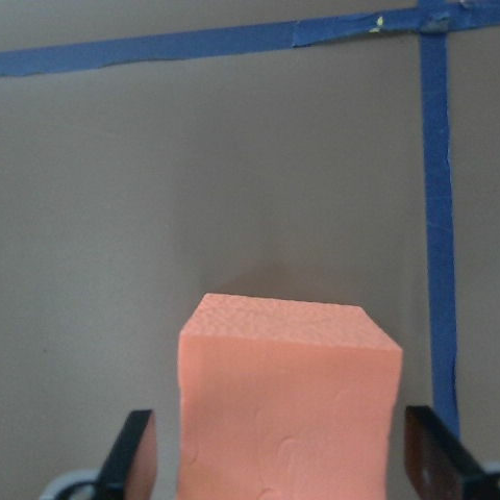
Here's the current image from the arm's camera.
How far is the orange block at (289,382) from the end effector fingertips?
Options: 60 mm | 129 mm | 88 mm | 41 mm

41 mm

